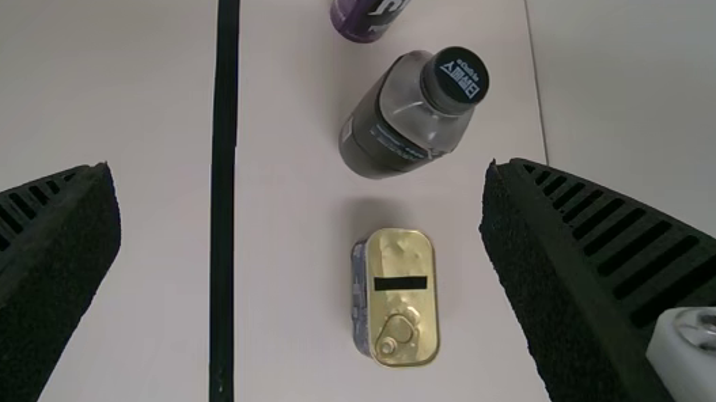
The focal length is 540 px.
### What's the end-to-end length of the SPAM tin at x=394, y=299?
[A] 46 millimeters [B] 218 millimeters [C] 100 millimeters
[C] 100 millimeters

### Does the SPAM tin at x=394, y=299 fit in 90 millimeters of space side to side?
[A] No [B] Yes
[B] Yes

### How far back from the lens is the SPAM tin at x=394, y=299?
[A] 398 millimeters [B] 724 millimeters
[A] 398 millimeters

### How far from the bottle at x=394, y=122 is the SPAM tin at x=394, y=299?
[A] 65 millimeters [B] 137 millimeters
[B] 137 millimeters

